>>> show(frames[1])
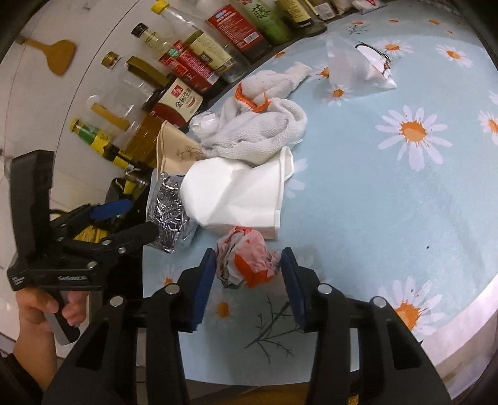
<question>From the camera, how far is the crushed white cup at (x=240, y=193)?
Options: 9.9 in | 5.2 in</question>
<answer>5.2 in</answer>
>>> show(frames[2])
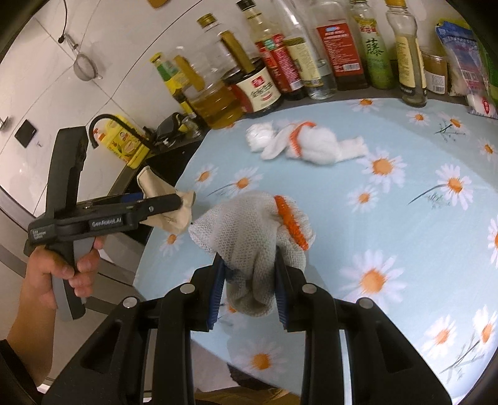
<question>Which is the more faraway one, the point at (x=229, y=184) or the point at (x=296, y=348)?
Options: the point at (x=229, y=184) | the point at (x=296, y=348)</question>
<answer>the point at (x=229, y=184)</answer>
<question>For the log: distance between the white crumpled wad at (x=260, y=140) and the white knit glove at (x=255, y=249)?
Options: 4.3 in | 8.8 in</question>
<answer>8.8 in</answer>
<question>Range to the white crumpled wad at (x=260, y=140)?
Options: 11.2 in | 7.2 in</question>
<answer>11.2 in</answer>
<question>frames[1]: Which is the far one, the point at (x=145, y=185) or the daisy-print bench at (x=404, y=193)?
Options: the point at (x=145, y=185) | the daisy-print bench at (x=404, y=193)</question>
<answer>the point at (x=145, y=185)</answer>
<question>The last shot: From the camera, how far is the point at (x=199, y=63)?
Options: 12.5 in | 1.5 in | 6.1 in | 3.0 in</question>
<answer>12.5 in</answer>
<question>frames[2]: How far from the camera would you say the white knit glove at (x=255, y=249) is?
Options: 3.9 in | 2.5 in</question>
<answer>3.9 in</answer>
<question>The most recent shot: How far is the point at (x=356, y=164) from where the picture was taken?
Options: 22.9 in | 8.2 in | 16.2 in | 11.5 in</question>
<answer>8.2 in</answer>
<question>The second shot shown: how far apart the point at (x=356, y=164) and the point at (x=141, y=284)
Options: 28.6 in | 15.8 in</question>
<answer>15.8 in</answer>
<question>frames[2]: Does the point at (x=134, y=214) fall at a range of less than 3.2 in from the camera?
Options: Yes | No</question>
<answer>No</answer>
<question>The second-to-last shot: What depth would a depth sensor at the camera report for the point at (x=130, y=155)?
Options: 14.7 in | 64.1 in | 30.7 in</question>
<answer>14.7 in</answer>
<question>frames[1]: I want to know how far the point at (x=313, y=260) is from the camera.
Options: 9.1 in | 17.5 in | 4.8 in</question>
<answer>4.8 in</answer>
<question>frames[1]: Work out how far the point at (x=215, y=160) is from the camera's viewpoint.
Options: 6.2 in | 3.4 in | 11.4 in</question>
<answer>6.2 in</answer>
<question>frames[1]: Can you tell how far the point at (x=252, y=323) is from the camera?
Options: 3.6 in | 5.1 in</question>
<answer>5.1 in</answer>
